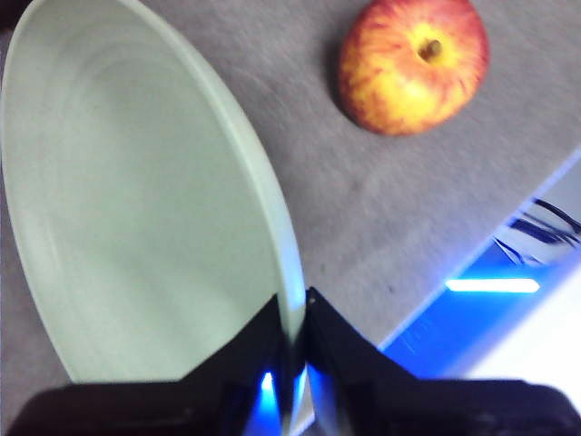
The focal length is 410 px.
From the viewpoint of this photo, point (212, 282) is 15.8 cm away.
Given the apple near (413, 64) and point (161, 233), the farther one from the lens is the apple near (413, 64).
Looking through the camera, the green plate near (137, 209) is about 17.9 cm away.
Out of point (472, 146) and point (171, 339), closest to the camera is point (171, 339).
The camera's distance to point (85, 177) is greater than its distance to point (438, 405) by 14.0 cm.
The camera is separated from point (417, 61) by 20.2 cm.
